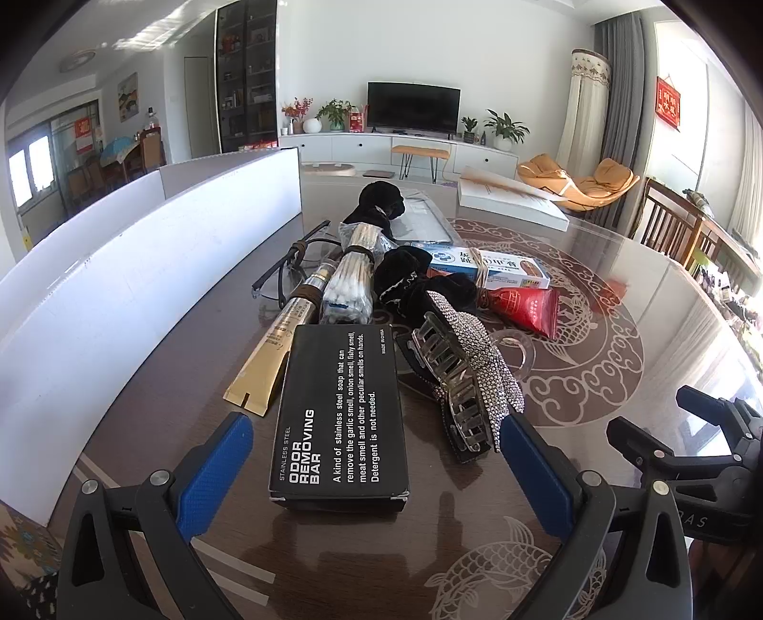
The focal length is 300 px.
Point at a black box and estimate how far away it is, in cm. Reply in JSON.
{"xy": [341, 410], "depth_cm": 12.8}
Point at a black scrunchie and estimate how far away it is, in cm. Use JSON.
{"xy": [410, 282], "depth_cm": 20.8}
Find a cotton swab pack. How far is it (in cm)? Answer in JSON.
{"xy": [351, 282], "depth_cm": 20.0}
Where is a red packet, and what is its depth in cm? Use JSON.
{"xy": [525, 305], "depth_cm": 21.4}
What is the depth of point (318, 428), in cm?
12.1
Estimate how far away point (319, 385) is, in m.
0.137
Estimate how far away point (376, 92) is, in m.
2.179
